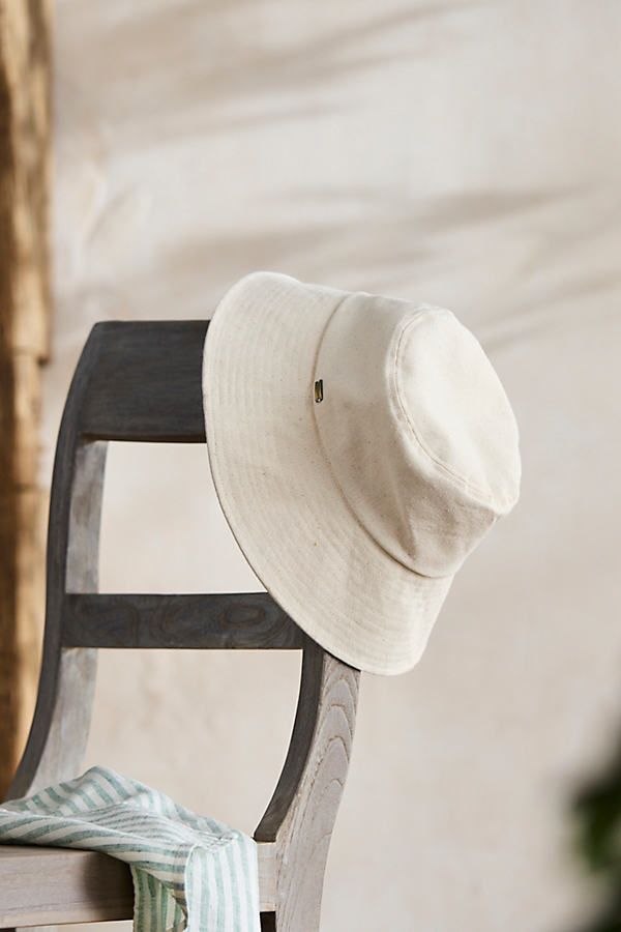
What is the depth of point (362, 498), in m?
2.50
